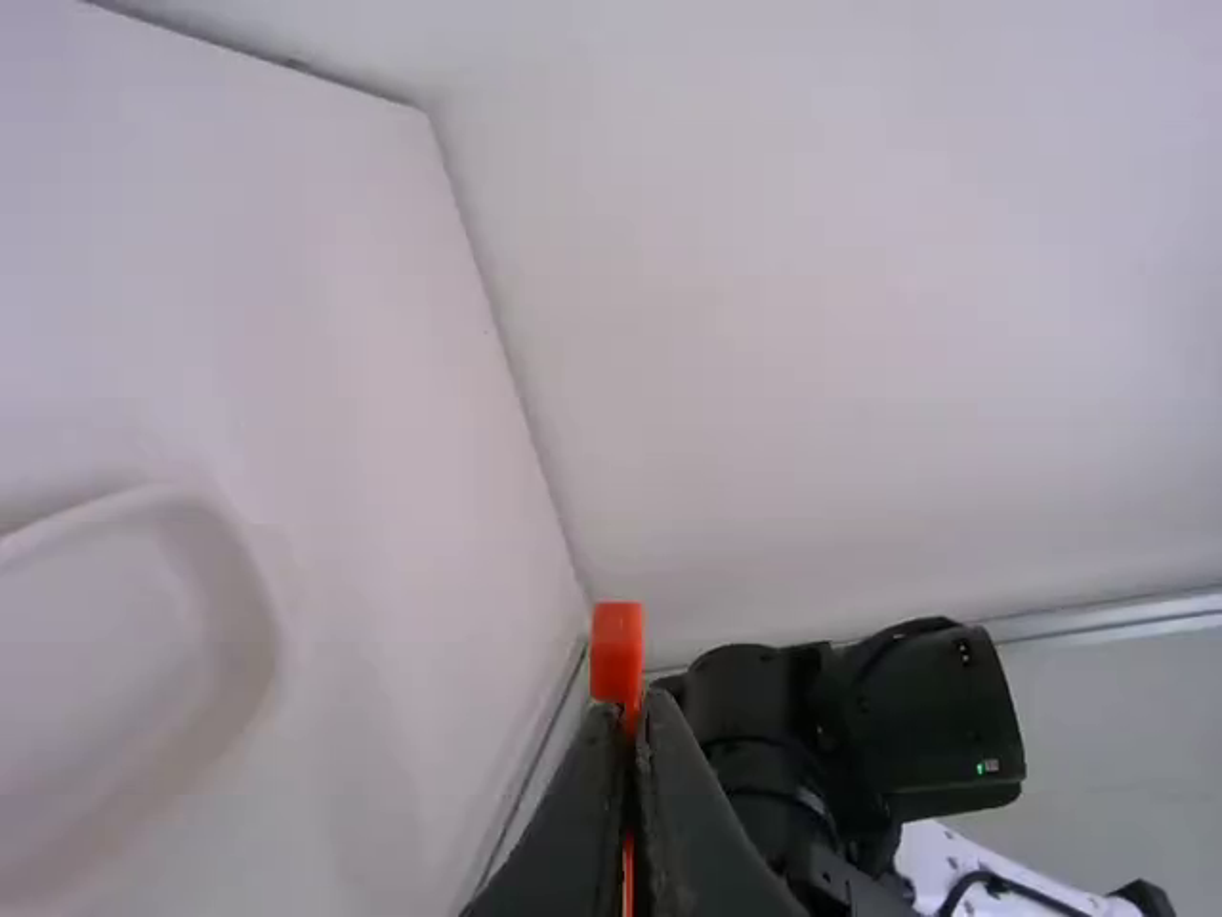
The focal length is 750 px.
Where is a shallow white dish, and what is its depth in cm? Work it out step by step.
Position in the image: (138, 621)
Endpoints: (138, 490), (138, 830)
Size in pixels = 830 − 490 = 340 px
Real size ≈ 15.7 cm
Distance from the camera = focal length × real size / size in pixels = 750 × 15.7 / 340 = 34.6 cm
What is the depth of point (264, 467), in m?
0.50
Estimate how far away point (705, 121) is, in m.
0.83
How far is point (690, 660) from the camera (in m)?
1.04
